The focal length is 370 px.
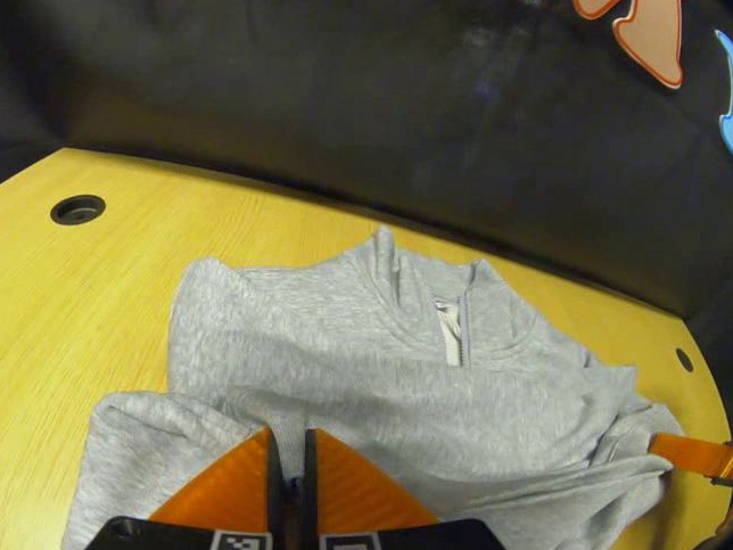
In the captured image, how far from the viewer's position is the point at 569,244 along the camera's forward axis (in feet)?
1.301

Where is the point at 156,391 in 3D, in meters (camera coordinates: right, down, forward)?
(-0.105, 0.068, 0.155)

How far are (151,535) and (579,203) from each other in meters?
0.452

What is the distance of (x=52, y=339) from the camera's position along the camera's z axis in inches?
5.82

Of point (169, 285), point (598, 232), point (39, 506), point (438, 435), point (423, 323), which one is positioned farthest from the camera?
point (598, 232)

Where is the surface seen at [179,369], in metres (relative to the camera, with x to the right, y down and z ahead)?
(-0.095, 0.056, 0.163)

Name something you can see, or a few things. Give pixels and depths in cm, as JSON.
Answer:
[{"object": "grey zip-collar sweatshirt", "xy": [390, 380], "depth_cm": 20.5}, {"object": "yellow wooden table", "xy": [3, 323], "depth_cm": 13.7}]

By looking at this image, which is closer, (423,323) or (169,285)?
(169,285)

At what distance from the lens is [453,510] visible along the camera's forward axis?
0.156 meters

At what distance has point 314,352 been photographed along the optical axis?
0.204 m

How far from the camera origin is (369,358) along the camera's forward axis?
21.3cm

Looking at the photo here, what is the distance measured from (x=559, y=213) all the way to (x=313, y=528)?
15.98 inches

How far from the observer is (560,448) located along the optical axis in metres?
0.208

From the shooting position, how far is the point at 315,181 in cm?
35.0

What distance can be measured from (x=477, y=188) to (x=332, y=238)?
160mm

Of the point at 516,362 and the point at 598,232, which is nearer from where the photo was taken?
the point at 516,362

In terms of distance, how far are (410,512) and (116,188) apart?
361 mm

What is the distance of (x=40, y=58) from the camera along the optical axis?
0.671 ft
